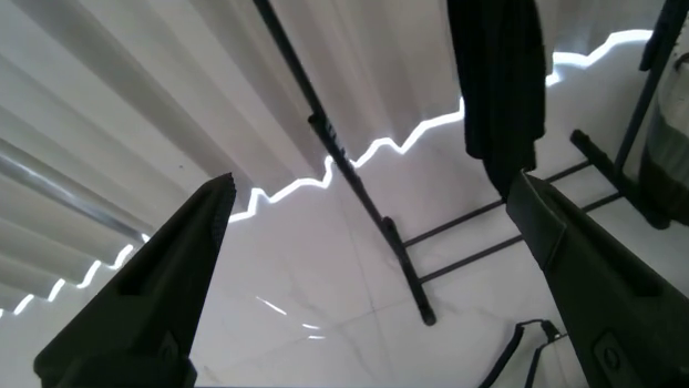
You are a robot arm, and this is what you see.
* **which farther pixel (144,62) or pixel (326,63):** pixel (326,63)
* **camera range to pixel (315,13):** 102 cm
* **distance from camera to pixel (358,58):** 115 cm
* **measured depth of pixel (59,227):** 143 cm
